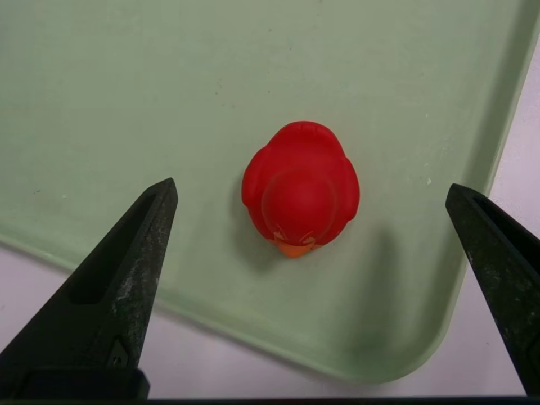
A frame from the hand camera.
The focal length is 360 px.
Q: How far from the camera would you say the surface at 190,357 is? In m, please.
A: 0.155
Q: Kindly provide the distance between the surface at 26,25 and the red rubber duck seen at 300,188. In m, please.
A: 0.165
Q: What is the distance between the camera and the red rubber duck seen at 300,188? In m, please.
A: 0.119
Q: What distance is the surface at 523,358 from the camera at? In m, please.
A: 0.081
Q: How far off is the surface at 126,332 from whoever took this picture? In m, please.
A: 0.081
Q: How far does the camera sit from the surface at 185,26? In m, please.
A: 0.176
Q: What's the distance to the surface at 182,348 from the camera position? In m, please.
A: 0.156
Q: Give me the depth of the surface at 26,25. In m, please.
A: 0.181
